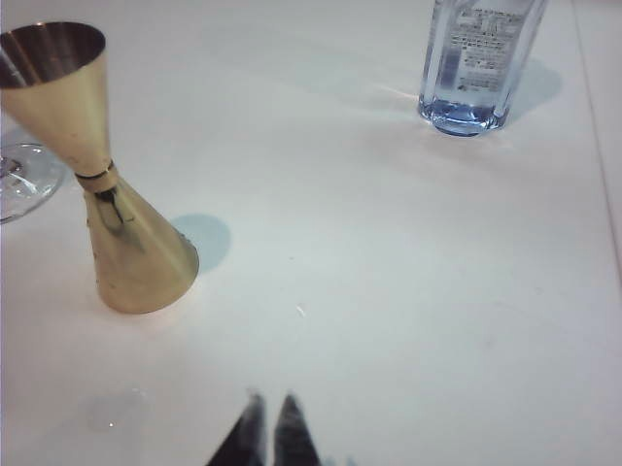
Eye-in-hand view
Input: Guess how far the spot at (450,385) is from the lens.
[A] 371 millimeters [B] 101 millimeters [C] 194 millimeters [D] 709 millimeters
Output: [C] 194 millimeters
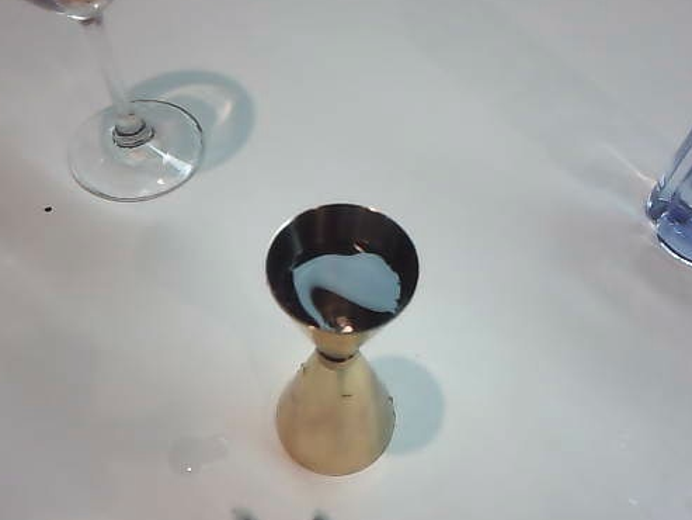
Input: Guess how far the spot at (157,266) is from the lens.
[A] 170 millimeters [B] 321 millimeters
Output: [B] 321 millimeters
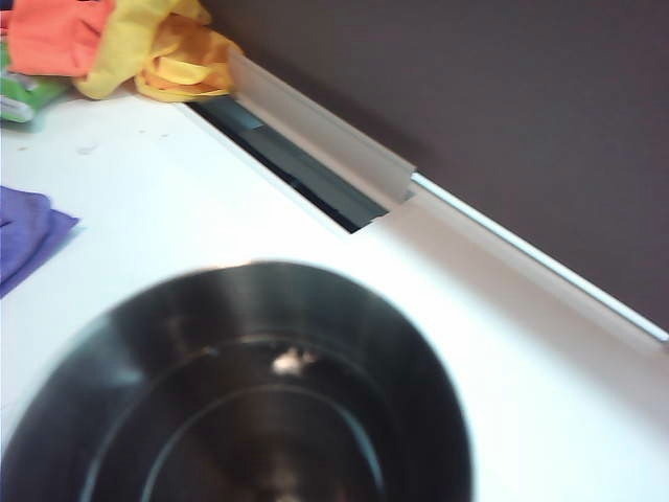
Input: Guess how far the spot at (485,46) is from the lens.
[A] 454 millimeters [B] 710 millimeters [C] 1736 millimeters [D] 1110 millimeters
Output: [A] 454 millimeters
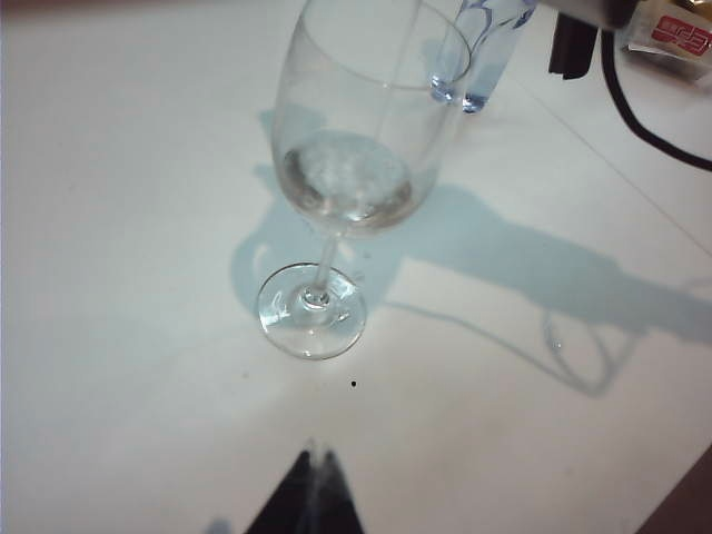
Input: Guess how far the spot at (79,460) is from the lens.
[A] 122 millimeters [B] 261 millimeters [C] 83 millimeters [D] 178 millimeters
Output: [B] 261 millimeters
